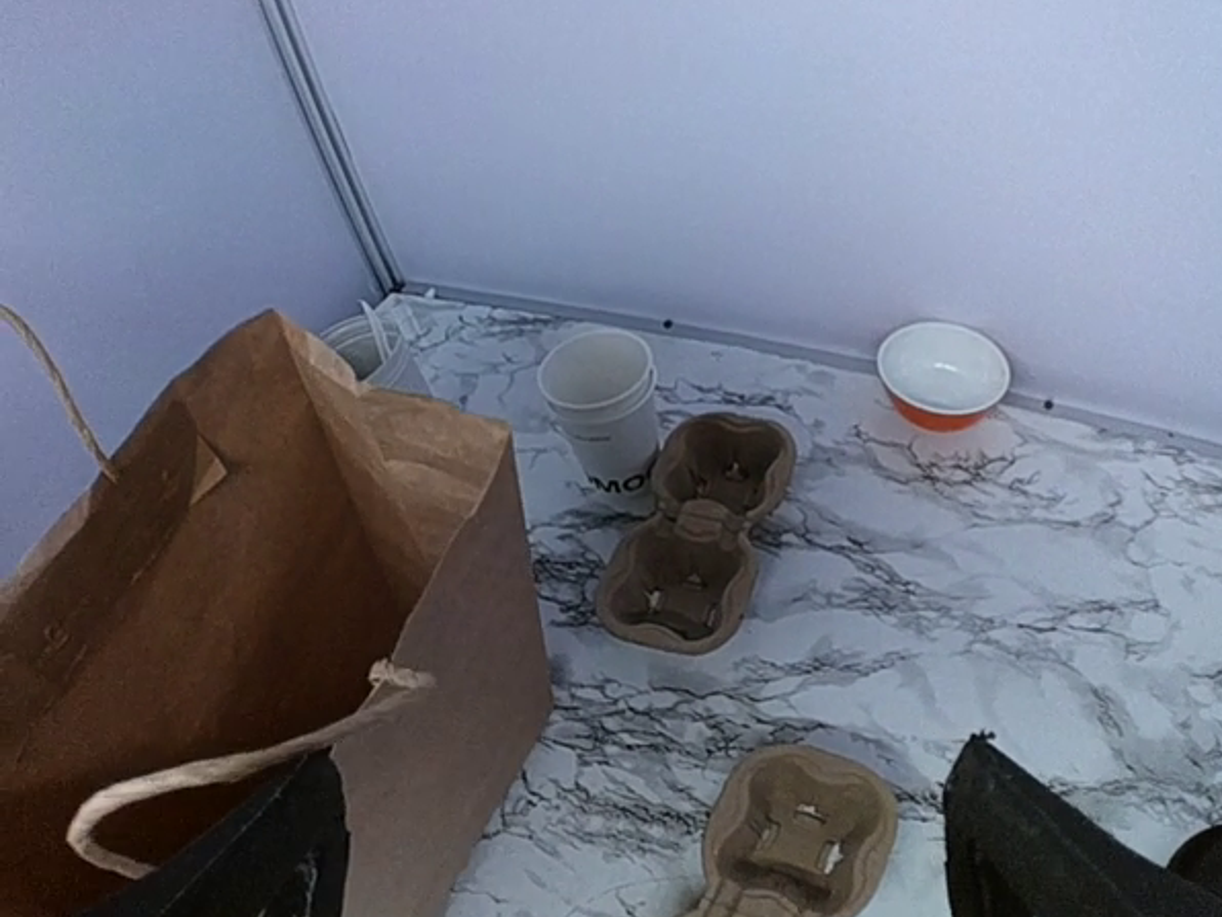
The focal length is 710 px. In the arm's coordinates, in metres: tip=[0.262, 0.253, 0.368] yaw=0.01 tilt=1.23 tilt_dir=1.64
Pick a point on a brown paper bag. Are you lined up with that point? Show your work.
Brown paper bag: at (298, 524)
Going straight down, the gripper lands: below the picture
Offset right in the picture ≈ -0.166 m
Offset up in the picture ≈ 0.144 m
Picture right, in the arm's axes = (cos(yaw), sin(yaw)) = (cos(0.01), sin(0.01)) = (1.000, 0.010)
Picture up, in the arm's axes = (-sin(yaw), cos(yaw)) = (-0.010, 1.000)
Move = offset right × picture right + offset up × picture up = -0.166 × (1.000, 0.010) + 0.144 × (-0.010, 1.000) = (-0.167, 0.142) m
Goal = tip + move = (0.262, 0.253) + (-0.167, 0.142) = (0.095, 0.395) m
Length of the move = √((-0.167)² + 0.142²) = 0.219 m
Lined up (within 0.02 m)? 0.219 ≥ 0.02, so no
